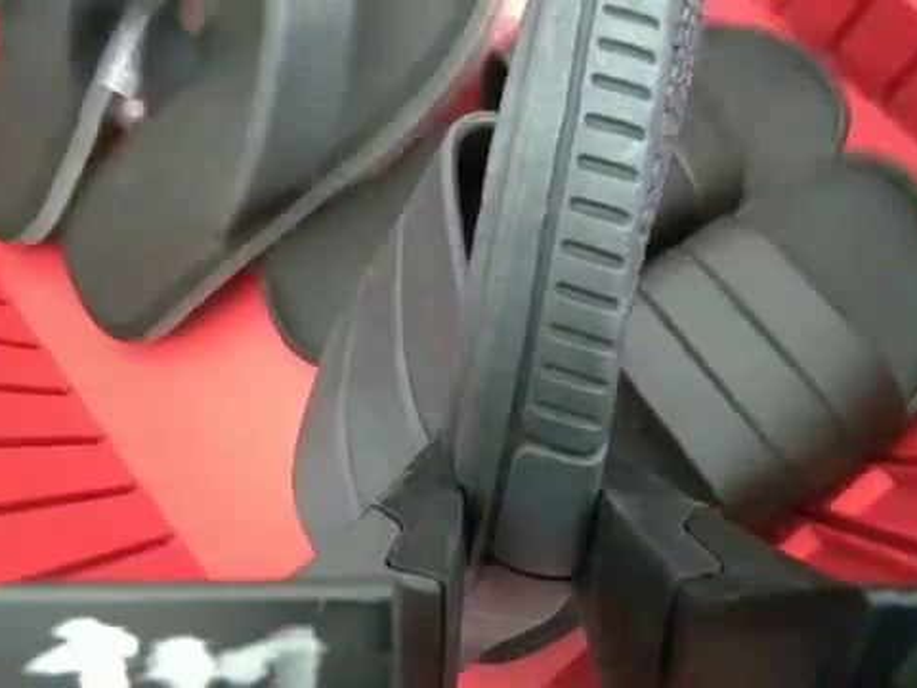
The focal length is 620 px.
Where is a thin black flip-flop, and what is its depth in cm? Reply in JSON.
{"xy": [323, 83], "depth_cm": 23.3}
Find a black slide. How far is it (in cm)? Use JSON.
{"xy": [765, 125], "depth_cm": 25.0}
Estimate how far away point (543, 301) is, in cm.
7.7
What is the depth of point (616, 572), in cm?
7.4
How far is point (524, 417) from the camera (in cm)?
8.0
